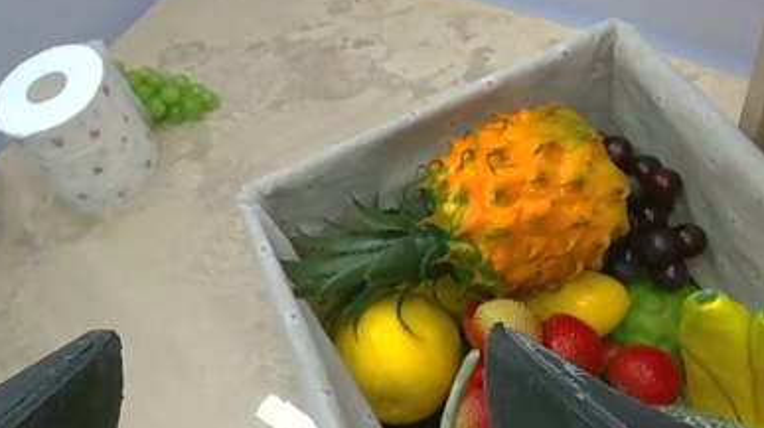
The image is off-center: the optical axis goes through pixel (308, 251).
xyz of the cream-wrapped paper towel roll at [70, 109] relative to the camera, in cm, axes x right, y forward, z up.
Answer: (-19.9, 64.7, 11.8)
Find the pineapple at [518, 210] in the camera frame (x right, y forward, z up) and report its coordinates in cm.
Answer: (10.6, 39.0, 2.0)
